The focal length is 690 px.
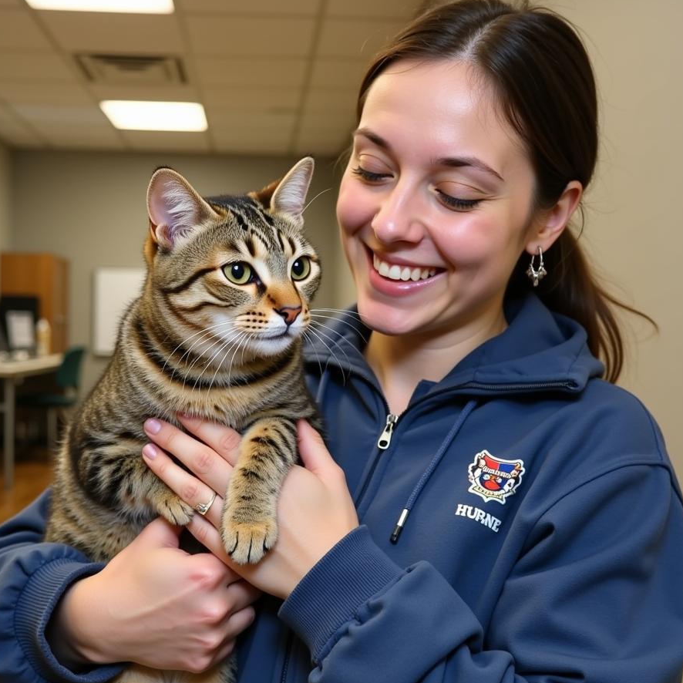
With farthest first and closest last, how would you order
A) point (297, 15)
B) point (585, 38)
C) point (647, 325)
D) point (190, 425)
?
1. point (297, 15)
2. point (585, 38)
3. point (647, 325)
4. point (190, 425)

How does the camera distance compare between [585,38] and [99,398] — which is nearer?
[99,398]

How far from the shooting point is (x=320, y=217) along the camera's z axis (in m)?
8.00

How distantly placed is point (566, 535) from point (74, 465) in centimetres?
81

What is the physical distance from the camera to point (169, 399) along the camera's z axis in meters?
1.12

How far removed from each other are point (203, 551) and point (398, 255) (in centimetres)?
55

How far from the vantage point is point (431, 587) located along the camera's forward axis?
2.48ft

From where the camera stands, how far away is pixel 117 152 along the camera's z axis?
25.6ft

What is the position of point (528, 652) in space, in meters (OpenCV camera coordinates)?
(0.21, 0.35, 0.76)

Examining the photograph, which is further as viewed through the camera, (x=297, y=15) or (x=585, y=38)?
(x=297, y=15)

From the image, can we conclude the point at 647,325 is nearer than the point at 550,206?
No

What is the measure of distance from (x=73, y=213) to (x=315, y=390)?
7.41 metres

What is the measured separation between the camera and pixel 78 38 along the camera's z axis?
4.51 m

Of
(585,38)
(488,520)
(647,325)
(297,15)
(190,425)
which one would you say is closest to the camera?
(488,520)

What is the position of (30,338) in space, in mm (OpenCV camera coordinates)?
(-3265, -36, 7170)

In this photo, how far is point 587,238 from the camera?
216cm

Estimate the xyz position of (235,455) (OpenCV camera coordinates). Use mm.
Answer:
(-165, 179, 1066)

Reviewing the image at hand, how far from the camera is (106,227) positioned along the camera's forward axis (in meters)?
7.90

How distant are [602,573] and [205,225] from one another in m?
0.81

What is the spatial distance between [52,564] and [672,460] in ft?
4.53

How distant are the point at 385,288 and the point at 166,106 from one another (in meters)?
5.56

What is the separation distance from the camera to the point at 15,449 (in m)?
7.08

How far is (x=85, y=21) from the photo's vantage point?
4.25 meters
